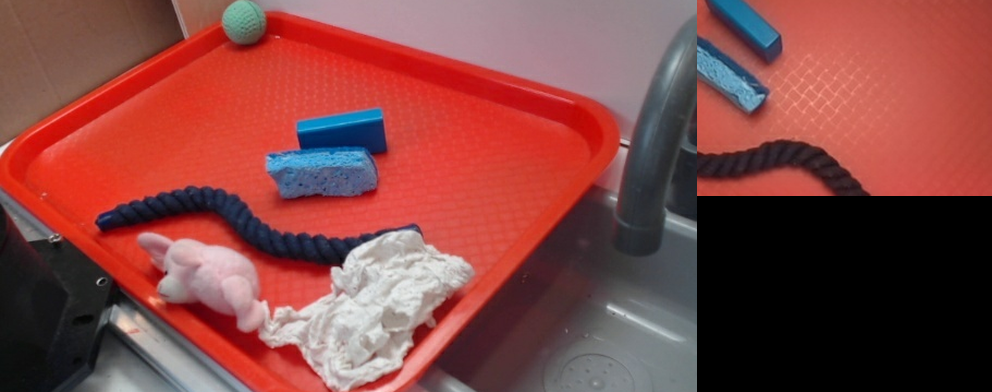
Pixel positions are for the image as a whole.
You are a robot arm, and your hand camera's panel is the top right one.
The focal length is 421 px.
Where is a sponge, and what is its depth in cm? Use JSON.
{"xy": [722, 73], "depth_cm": 28.2}
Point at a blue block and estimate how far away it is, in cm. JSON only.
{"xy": [740, 17], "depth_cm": 28.2}
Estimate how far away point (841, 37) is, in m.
0.30
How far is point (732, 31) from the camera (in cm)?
29.8
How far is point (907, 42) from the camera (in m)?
0.30
